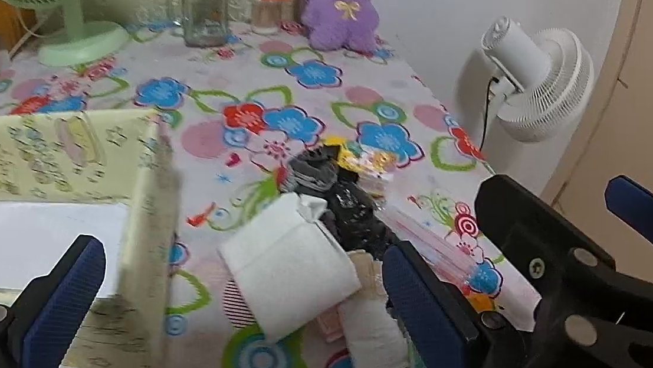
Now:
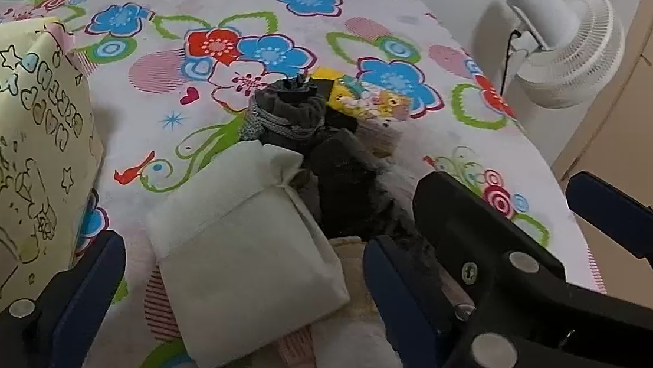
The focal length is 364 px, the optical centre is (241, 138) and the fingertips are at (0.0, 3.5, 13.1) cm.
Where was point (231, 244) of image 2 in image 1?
[284, 259]
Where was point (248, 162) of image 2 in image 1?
[290, 207]
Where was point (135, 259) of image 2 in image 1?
[214, 277]
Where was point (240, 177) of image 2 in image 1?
[285, 217]
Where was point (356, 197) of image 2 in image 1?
[360, 226]
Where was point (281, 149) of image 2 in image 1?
[312, 197]
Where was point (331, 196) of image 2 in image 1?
[343, 226]
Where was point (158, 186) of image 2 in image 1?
[222, 227]
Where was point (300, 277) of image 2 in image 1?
[330, 277]
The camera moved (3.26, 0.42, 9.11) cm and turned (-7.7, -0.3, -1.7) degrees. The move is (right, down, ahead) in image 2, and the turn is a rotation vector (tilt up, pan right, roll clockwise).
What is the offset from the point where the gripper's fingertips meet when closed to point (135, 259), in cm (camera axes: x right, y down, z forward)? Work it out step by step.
Match in image 1: (214, 277)
Lens distortion: small
With the camera's turn undone = (214, 277) rotated by (7.7, 0.3, 1.7) degrees = (214, 223)
Parallax in x = 214 - 135 = 79 px
Pixels from centre = 214 - 241 = -27 px
Depth = (focal length * move right - pixels from centre * move ahead) / parallax = (364 * 3.26 - (-27) * 9.11) / 79 = (1186.64 - (-245.97)) / 79 = 1432.61 / 79 = 18.1 cm
Right of the camera ≈ -5.7 cm
Down from the camera ≈ 6.5 cm
Offset = (right, down, depth) - fingertips = (-5.7, 6.5, 18.1) - (0.0, 3.5, 13.1) = (-5.7, 3.0, 5.0) cm
Is that point where the fingertips would close? no
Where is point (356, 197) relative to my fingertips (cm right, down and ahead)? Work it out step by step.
Match in image 1: (360, 226)
Lens distortion: too large to triangulate
Estimated depth ≈ 15.5 cm
Right of the camera ≈ 5.1 cm
Down from the camera ≈ 2.6 cm
Offset = (right, down, depth) - fingertips = (5.1, 2.6, 15.5) - (0.0, 3.5, 13.1) = (5.1, -0.9, 2.4) cm
Is that point where the fingertips would close? no
